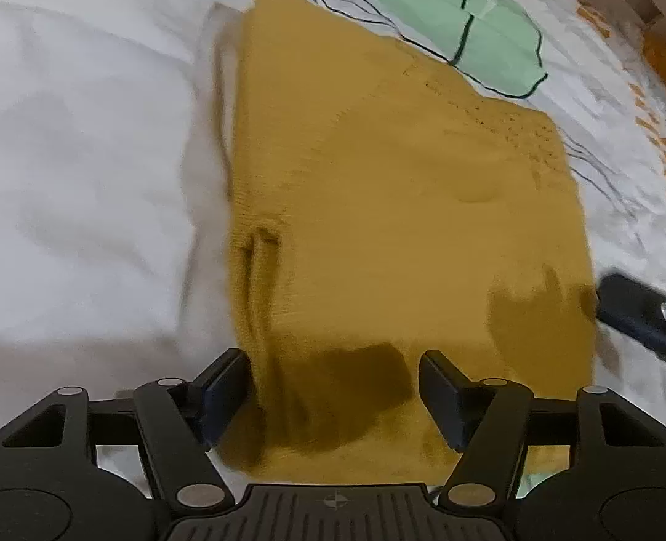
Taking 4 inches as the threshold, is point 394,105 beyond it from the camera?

yes

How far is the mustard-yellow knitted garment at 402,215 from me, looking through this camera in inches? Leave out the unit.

7.0

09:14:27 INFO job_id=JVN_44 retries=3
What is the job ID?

JVN_44

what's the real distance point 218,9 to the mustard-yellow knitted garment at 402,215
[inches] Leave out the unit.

5.9

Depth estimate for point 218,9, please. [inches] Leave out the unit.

8.2

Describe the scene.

A folded mustard-yellow piece of fabric lies on a white cloth printed with green and orange patterns. Black gripper parts reach in from the bottom edge, and dark shadows fall across the fabric. Another dark object pokes in from the right edge.

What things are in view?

A folded mustard-yellow cloth item, a white printed fabric beneath it, and black gripper parts.

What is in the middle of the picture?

Folded mustard-yellow fabric

